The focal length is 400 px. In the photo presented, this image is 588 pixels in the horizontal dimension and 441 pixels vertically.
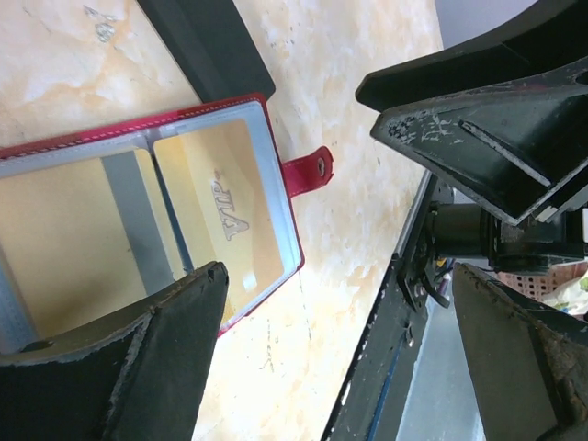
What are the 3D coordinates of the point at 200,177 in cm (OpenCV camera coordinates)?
(-3.9, -1.8, 17.5)

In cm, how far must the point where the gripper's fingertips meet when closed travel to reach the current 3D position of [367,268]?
19.0

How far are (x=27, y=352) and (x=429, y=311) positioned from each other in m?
0.43

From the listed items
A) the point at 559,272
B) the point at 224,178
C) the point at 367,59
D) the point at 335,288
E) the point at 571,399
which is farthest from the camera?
the point at 559,272

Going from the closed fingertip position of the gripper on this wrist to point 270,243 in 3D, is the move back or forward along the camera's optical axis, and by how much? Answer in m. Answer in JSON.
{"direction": "forward", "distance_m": 0.065}

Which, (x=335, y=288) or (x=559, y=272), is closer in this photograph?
(x=335, y=288)

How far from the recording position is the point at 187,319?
115mm

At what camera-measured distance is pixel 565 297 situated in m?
0.72

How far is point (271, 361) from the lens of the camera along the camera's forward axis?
0.23m

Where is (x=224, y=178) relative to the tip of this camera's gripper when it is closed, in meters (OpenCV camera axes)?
(-0.048, -0.038, 0.038)

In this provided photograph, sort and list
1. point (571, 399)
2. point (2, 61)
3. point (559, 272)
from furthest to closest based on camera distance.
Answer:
point (559, 272)
point (2, 61)
point (571, 399)

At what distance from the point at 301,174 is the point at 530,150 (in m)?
0.12

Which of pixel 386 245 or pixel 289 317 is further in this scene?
pixel 386 245

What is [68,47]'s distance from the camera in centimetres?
14.3

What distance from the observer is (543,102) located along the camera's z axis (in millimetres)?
145

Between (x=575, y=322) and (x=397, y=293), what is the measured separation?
0.982 ft

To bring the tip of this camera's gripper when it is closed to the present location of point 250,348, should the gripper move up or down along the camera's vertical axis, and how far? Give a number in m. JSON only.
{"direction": "down", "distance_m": 0.050}

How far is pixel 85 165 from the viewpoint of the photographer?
0.454 ft

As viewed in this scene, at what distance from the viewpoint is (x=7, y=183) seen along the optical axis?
0.12m

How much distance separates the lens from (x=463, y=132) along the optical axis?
154 mm

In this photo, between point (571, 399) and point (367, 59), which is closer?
point (571, 399)

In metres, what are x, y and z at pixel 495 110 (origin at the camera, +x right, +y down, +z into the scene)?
(0.079, -0.043, 0.148)

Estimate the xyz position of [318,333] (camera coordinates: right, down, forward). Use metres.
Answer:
(0.017, 0.078, 0.271)

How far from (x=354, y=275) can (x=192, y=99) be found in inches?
7.33

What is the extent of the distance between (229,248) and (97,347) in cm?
11.2

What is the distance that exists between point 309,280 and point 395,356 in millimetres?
165

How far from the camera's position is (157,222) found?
0.522 feet
